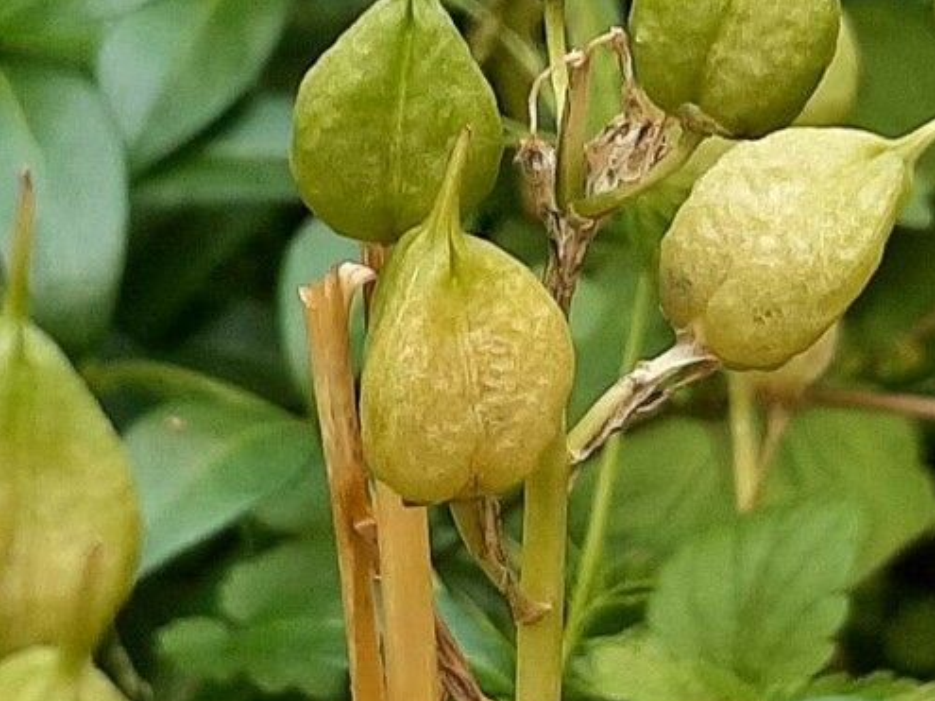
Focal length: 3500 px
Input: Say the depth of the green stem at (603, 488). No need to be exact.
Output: ~29 centimeters
